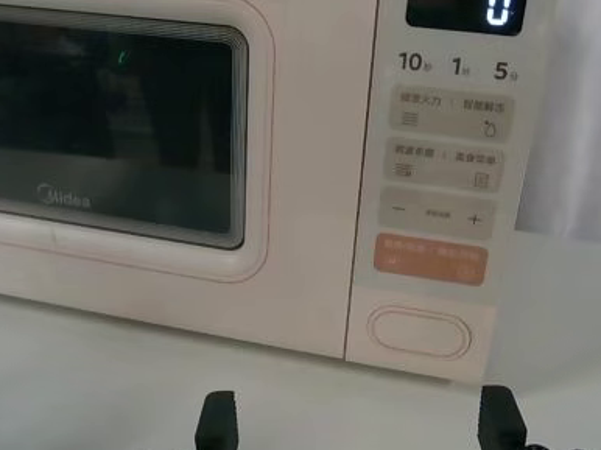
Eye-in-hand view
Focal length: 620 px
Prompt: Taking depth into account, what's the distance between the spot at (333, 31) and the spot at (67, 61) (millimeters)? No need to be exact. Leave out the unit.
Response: 150

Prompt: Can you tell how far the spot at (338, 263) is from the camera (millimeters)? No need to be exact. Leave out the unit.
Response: 340

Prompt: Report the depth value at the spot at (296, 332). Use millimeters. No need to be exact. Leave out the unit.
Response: 365

